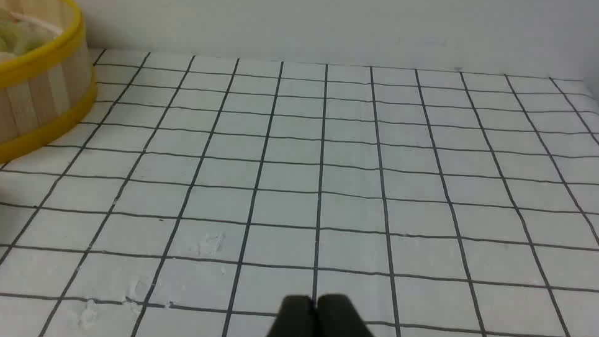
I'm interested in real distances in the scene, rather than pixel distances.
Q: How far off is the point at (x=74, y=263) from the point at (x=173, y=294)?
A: About 6.9 cm.
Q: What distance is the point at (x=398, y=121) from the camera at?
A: About 50.8 cm.
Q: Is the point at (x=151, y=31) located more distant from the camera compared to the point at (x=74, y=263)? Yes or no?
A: Yes.
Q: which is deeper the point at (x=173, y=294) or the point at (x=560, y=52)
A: The point at (x=560, y=52).
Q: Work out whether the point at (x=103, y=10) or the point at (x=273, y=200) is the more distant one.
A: The point at (x=103, y=10).
